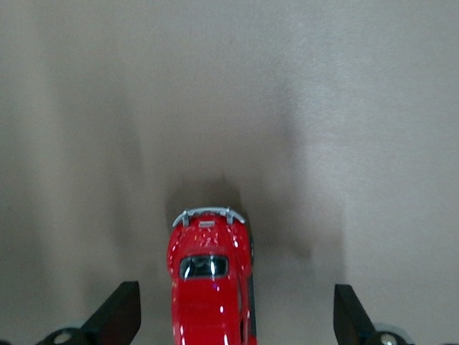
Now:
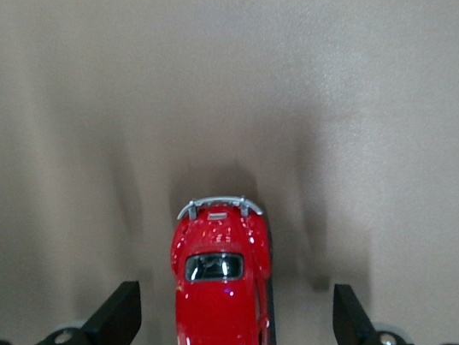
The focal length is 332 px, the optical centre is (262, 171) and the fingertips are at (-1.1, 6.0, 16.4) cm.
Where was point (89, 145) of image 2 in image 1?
[92, 154]
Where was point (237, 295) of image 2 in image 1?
[223, 290]
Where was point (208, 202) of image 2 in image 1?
[199, 212]
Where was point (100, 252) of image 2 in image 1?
[101, 252]
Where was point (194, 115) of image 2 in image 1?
[187, 132]
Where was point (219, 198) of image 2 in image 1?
[208, 208]
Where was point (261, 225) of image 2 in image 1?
[243, 231]
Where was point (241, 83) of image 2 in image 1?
[229, 99]
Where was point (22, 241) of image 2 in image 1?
[28, 242]
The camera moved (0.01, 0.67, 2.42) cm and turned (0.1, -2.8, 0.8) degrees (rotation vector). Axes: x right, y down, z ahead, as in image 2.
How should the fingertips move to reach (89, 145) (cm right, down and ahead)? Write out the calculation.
Same point in image 1: (92, 154)
Lens distortion: small
Corrected for the turn = (92, 154) rotated by (-0.1, 2.8, -0.8) degrees = (112, 157)
Parallax in x = 112 - 89 = 23 px
Pixels from centre = 112 - 262 = -150 px
Depth = (focal length · move right - pixels from centre · move ahead) / parallax = (332 · 0.01 - (-150) · 2.42) / 23 = (3.32 - (-363)) / 23 = 366.32 / 23 = 15.9 cm
Right of the camera = (x - centre x) · depth / focal length = (89 - 262) · 15.9 / 332 = -8.3 cm
Down from the camera = (y - centre y) · depth / focal length = (145 - 171) · 15.9 / 332 = -1.2 cm
From the fingertips = (right, down, depth) - fingertips = (-8.3, -1.2, 15.9) - (-1.1, 6.0, 16.4) = (-7.2, -7.2, -0.5) cm
Between the fingers? no
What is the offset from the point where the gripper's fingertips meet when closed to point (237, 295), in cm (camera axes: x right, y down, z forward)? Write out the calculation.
Same point in image 1: (223, 290)
Lens distortion: small
Corrected for the turn = (223, 290) rotated by (-0.1, 2.8, -0.8) degrees = (241, 291)
Parallax in x = 241 - 237 = 4 px, too small to triangulate
Estimated depth ≈ 12.6 cm
Right of the camera = (x - centre x) · depth / focal length = (237 - 262) · 12.6 / 332 = -0.9 cm
Down from the camera = (y - centre y) · depth / focal length = (295 - 171) · 12.6 / 332 = 4.7 cm
From the fingertips = (right, down, depth) - fingertips = (-0.9, 4.7, 12.6) - (-1.1, 6.0, 16.4) = (0.2, -1.3, -3.8) cm
Between the fingers? maybe
